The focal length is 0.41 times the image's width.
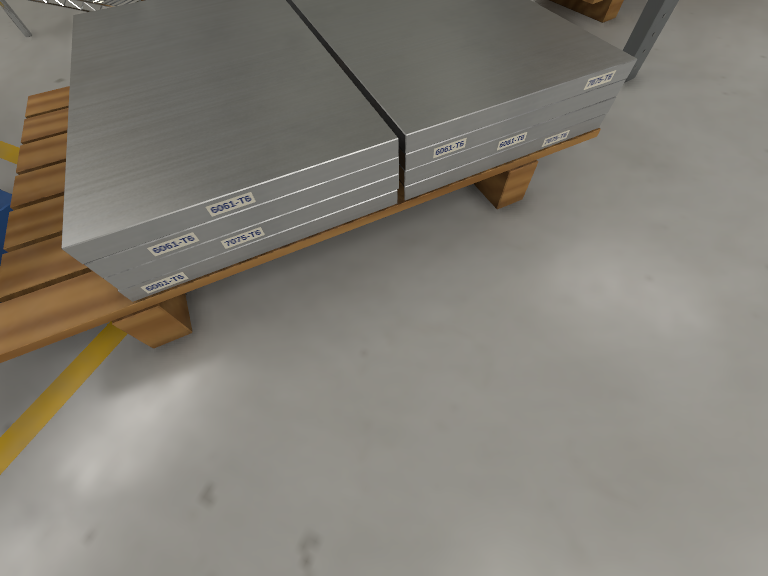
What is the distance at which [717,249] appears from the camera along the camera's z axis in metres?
0.662

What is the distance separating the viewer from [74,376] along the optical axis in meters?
0.572

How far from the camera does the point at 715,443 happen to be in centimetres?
48.6

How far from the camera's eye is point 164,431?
1.709 ft

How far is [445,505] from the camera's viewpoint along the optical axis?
45.9cm

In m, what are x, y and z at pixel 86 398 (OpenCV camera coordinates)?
(-0.489, 0.182, 0.552)

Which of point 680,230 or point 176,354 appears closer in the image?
point 176,354

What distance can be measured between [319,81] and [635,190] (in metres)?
0.710

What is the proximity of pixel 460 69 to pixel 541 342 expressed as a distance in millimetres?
487

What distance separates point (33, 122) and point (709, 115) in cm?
166.0

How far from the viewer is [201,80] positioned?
0.585 meters

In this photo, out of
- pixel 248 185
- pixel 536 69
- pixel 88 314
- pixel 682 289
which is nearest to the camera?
pixel 248 185

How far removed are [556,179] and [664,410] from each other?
0.515 metres

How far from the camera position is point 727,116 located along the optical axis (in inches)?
34.64

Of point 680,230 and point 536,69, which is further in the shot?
point 680,230

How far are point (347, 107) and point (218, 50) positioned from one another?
329 mm

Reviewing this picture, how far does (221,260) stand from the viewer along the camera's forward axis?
516 millimetres

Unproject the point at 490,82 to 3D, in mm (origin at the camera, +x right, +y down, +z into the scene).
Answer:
(174, -337, 550)

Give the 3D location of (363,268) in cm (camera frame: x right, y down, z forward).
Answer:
(-4.1, -3.9, 66.8)

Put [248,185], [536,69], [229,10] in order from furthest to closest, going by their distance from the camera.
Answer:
1. [229,10]
2. [536,69]
3. [248,185]

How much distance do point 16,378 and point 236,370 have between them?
0.379 metres

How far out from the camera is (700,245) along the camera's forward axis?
669 mm

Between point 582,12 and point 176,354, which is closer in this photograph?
point 176,354
